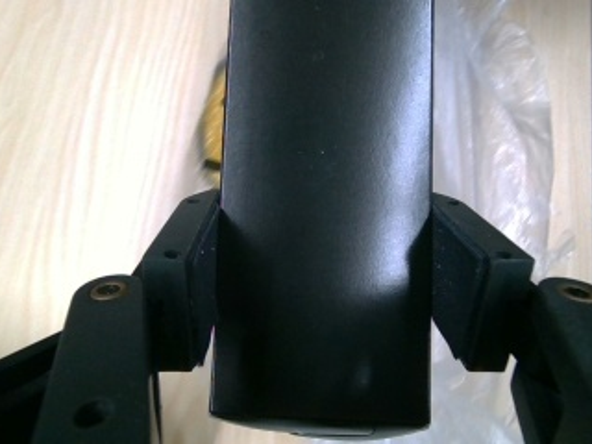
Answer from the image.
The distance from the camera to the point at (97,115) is 29.8 centimeters.
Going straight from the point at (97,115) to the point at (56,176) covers 5.4 centimeters.
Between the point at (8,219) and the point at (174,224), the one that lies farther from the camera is the point at (8,219).
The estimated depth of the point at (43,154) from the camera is 29.3 centimeters.
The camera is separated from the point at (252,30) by 10.2 centimeters.
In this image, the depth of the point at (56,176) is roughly 28.8 centimeters.
